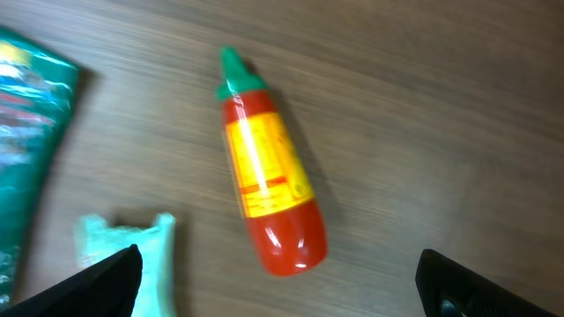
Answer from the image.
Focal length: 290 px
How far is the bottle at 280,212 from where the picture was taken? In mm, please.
219
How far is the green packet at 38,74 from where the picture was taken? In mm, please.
233
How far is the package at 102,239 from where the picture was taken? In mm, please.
239
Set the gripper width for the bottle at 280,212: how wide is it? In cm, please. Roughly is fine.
5
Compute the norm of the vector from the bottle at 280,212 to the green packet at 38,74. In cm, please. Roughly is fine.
23
